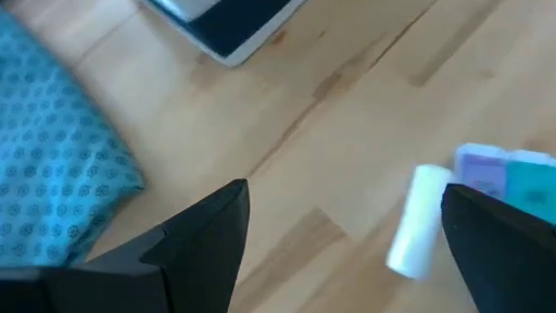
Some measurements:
Prompt: If I'm the end effector, what's the offset to the small white tube @ 417,220 from my fingertips? In centimeters, please. Answer in JSON. Positive means right and up and forward.
Response: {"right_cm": 6.5, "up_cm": -9.1, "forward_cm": 12.3}

